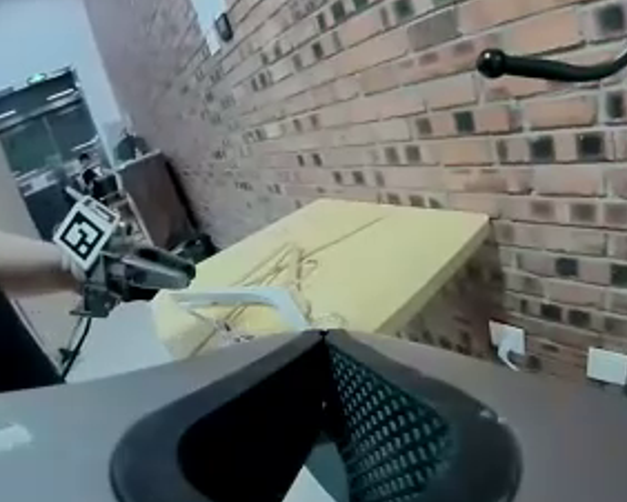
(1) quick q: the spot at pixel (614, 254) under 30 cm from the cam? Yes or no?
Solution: No.
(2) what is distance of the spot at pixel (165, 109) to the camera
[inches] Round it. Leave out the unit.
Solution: 90
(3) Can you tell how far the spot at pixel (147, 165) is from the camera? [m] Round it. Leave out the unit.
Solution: 2.78
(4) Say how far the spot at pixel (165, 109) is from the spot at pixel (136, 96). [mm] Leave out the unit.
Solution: 1372
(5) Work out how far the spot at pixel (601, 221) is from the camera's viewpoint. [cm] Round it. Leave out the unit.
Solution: 45
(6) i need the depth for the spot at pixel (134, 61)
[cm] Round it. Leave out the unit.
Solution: 256
